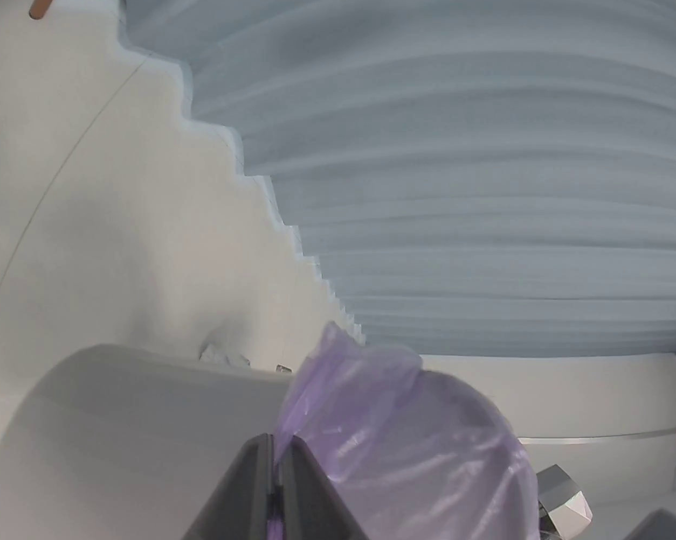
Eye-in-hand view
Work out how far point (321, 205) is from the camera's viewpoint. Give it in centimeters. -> The depth is 81 centimeters.
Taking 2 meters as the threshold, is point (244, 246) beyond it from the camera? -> No.
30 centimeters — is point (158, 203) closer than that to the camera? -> No.
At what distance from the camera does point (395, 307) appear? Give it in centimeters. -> Its depth is about 142 centimeters.
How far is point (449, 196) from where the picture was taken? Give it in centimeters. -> Somewhere near 72 centimeters.
